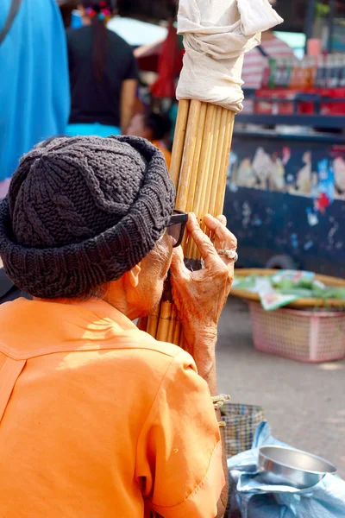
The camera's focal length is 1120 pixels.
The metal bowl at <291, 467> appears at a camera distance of 228 cm.
